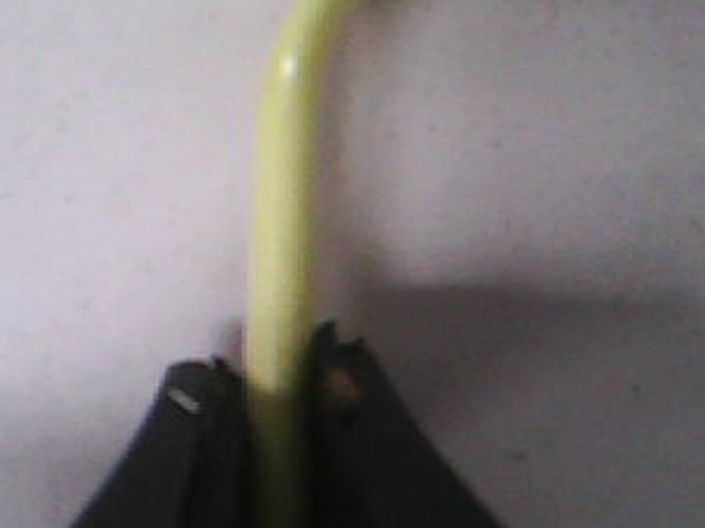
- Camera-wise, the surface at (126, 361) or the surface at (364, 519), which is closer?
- The surface at (364, 519).
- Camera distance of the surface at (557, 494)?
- 5.2 inches.
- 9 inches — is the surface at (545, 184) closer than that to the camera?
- Yes.
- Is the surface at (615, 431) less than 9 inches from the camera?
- Yes.
